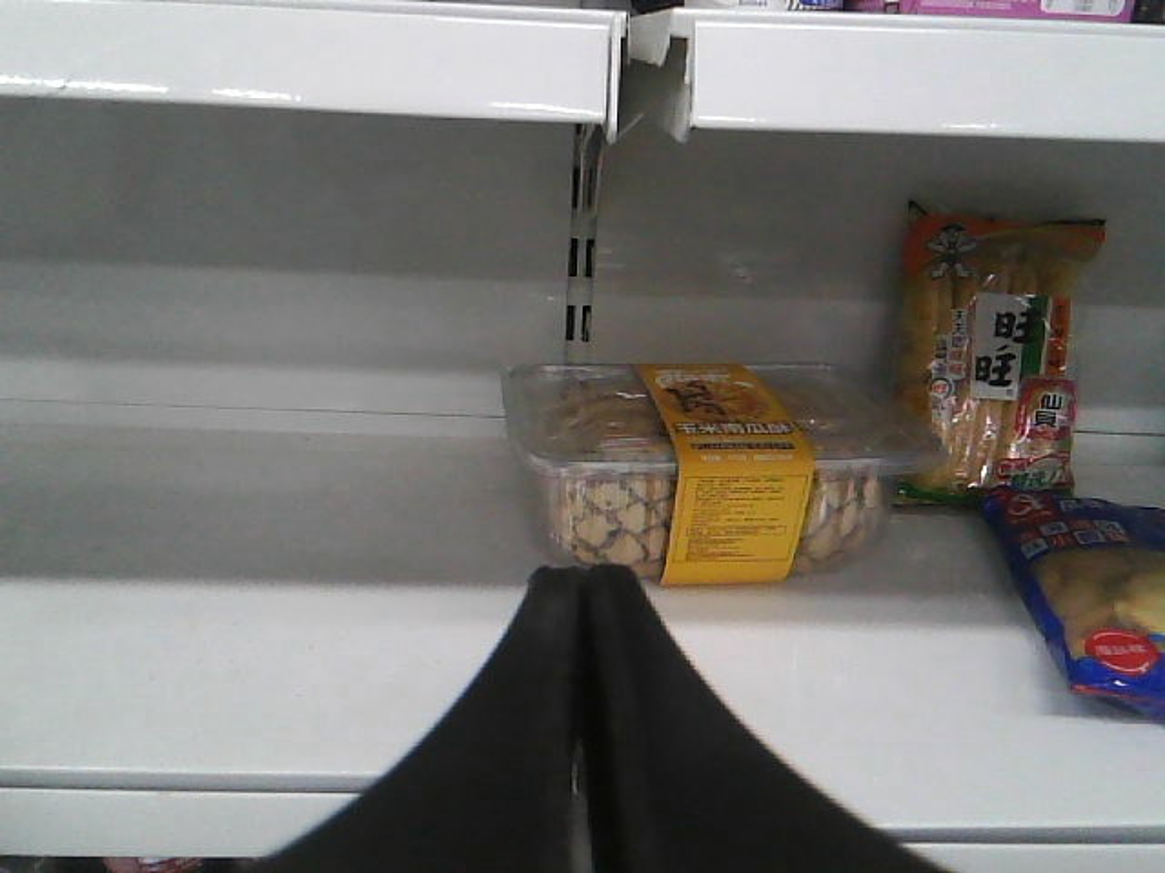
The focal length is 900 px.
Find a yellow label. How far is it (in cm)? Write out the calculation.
Pixel: (741, 453)
Endpoints: (679, 476), (813, 461)
Size in pixels = sqrt((813 - 679)**2 + (476 - 461)**2) = 135 px
Actual size ~ 7.3 cm
Depth = focal length * actual size / size in pixels = 900 * 7.3 / 135 = 48.7 cm
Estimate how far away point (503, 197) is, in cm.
62.6
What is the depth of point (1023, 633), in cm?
49.1
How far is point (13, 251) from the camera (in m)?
0.63
